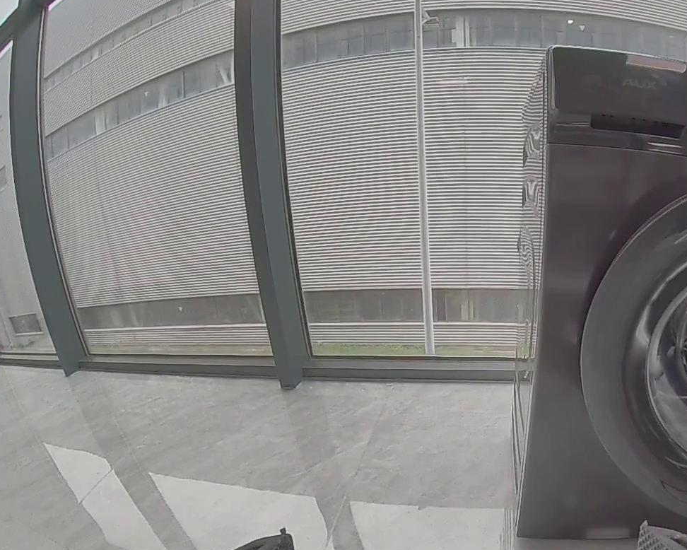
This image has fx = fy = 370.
[request] Which sits further from the lens, the spot at (313,457) or the spot at (246,232)?
[reply] Of the spot at (246,232) and the spot at (313,457), the more remote from the camera is the spot at (246,232).
[request] is the spot at (598,131) closer than 20 cm to the camera
(Y/N)
[reply] N
[request] So how far away from us is the spot at (278,96) in this picture? Measure in centimetres.
[reply] The depth at the spot at (278,96) is 127.5 cm.
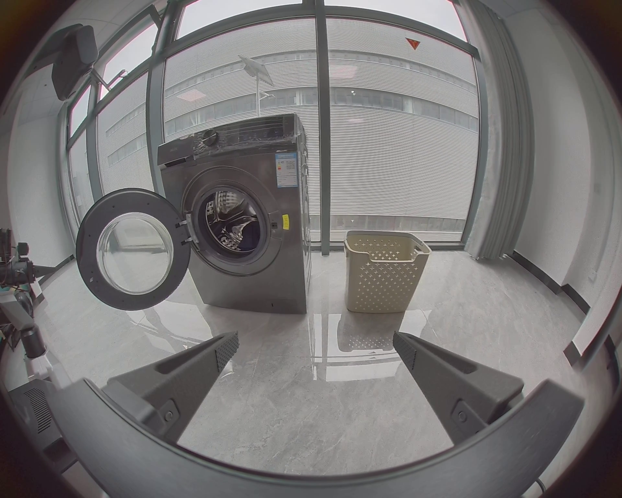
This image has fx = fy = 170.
[request] Which sits further from the lens, the spot at (414,309) or the spot at (425,203)?
[reply] Of the spot at (425,203) and the spot at (414,309), the more remote from the camera is the spot at (425,203).
[request] is the spot at (252,379) closer than 30 cm to the camera
(Y/N)
[reply] N
[request] So how far away from us is the spot at (289,290) in this picture? Measure in centimetres.
[reply] The depth at the spot at (289,290) is 72.6 cm.
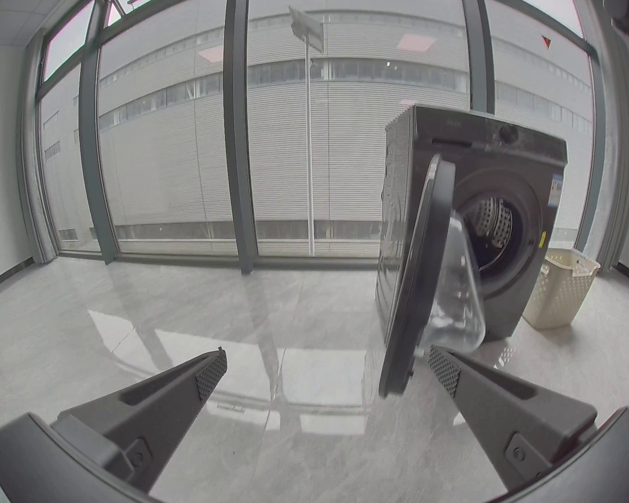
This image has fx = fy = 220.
[request] Which sits further from the lens, the spot at (142,305) or the spot at (490,145)?
[reply] Of the spot at (490,145) and the spot at (142,305), the more remote from the camera is the spot at (142,305).
[request] is the spot at (453,140) closer than 30 cm to the camera
(Y/N)
[reply] N
[request] So how far away from us is the spot at (249,213) in this picture? Measure in centimetres.
[reply] The depth at the spot at (249,213) is 136.0 cm.
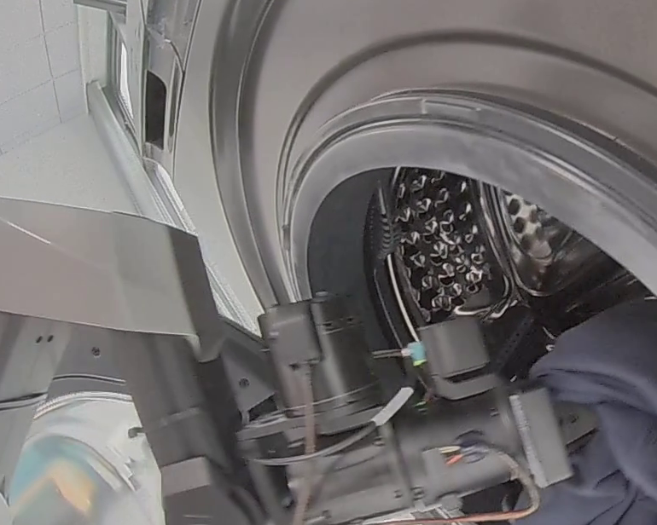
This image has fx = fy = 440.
[request] Which sits further from the lens, the spot at (387,26) or the spot at (115,417)?
[reply] Of the spot at (115,417) and the spot at (387,26), the more remote from the camera is the spot at (115,417).
[request] is the spot at (183,180) closer than 20 cm to the camera
(Y/N)
[reply] N
[request] So how far away from us is the spot at (489,17) in this picture? Measure in centimetres.
[reply] The depth at the spot at (489,17) is 9.8 cm.
